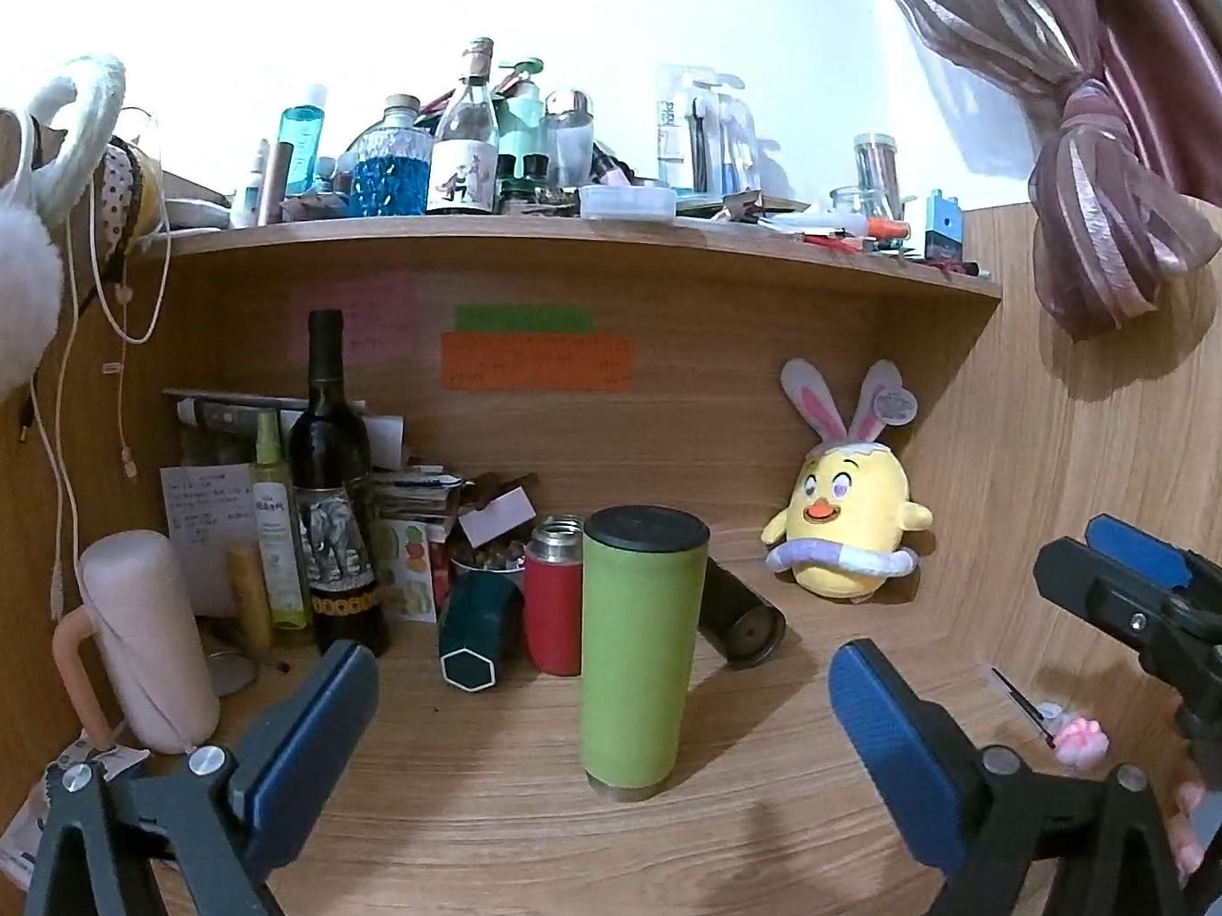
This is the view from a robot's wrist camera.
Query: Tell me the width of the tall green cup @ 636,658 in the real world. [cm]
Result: 6.1 cm
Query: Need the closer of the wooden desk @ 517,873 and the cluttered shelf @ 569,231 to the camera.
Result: the wooden desk
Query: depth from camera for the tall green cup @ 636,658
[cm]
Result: 27.5 cm
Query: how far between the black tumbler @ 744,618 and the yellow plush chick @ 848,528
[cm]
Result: 17.5 cm
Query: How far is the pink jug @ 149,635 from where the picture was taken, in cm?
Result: 24.6 cm
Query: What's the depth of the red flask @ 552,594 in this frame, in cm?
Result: 41.4 cm
